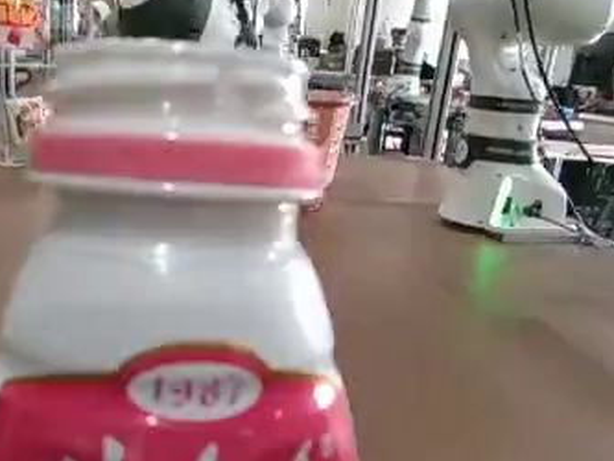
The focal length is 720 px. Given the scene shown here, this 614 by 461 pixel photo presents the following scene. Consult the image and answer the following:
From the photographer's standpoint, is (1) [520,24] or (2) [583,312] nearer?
(2) [583,312]

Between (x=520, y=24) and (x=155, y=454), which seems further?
(x=520, y=24)

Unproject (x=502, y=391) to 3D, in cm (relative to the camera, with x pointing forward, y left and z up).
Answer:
(62.2, -16.6, -13.9)

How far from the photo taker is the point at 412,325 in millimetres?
752

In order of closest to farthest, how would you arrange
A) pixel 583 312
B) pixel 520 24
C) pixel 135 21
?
pixel 135 21 < pixel 583 312 < pixel 520 24

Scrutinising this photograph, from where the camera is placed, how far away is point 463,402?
1.942 feet

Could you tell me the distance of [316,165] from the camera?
0.093 metres

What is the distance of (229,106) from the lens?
8.8 cm

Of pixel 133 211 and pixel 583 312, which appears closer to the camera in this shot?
pixel 133 211

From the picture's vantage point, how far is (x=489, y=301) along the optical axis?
0.860m

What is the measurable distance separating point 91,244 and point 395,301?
0.749m

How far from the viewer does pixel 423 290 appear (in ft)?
2.844

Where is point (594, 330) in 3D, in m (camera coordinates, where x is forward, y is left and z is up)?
(0.805, -0.309, -0.111)

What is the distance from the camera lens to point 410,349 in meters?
0.686

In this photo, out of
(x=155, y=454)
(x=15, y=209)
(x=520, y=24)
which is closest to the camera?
(x=155, y=454)

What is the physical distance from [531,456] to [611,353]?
10.60 inches

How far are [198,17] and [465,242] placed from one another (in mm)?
660

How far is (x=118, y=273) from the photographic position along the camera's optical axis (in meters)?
0.080

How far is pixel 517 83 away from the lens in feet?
3.788

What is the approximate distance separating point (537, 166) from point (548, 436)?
72.2 cm

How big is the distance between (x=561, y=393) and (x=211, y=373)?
2.017 feet

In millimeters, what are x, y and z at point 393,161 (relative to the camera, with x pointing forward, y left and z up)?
(1846, -210, 167)

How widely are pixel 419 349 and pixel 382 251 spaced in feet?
1.088
